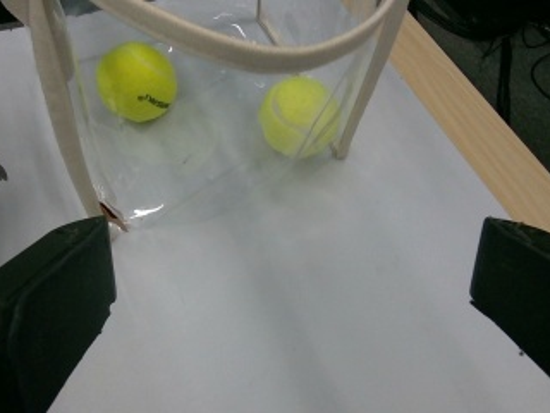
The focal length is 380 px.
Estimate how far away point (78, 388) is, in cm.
25.6
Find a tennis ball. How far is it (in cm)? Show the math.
Location: (136, 73)
Edges: (120, 114), (153, 48)
Size in pixels = √((153 − 120)² + (114 − 48)²) = 74 px
Real size ≈ 6.5 cm
Distance = focal length × real size ÷ size in pixels = 380 × 6.5 ÷ 74 = 33.4 cm
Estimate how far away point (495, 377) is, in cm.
28.2
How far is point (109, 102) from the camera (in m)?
0.348
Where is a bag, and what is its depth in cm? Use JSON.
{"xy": [171, 167], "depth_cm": 33.8}
